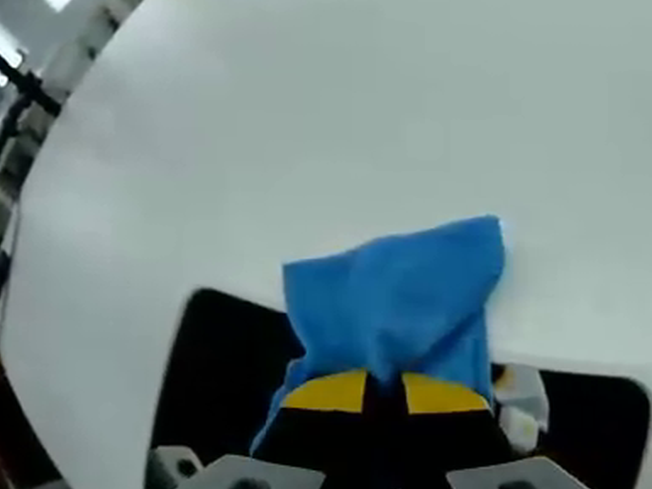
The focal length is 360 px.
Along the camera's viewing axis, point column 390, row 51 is 0.206 m out.
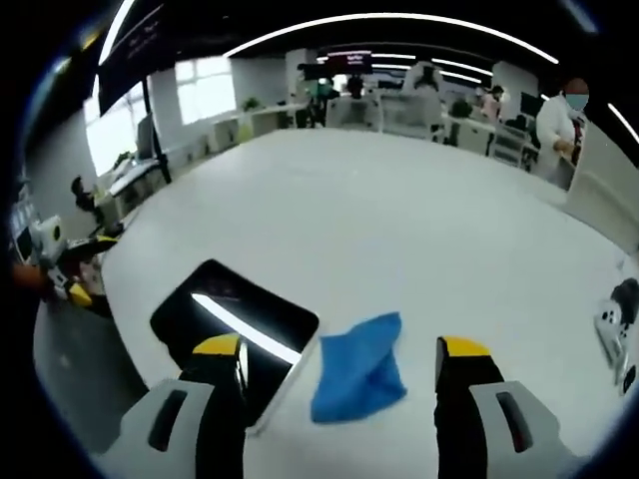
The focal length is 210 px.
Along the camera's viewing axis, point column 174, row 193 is 0.579 m out.
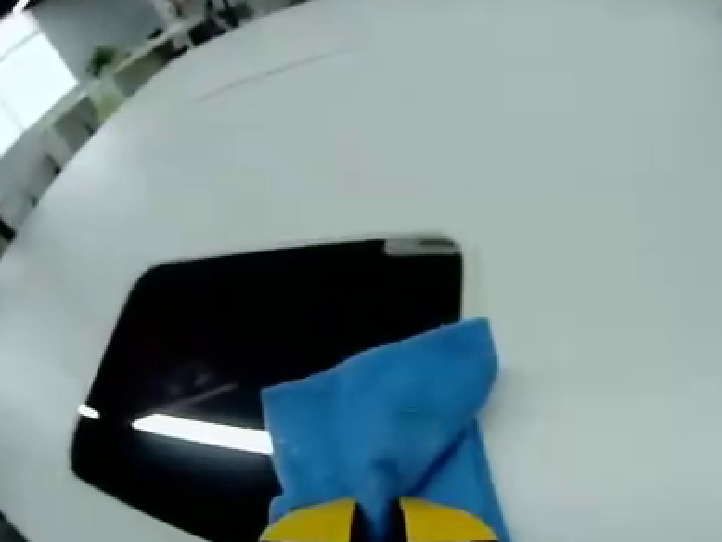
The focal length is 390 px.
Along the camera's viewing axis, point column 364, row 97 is 0.333 m out.
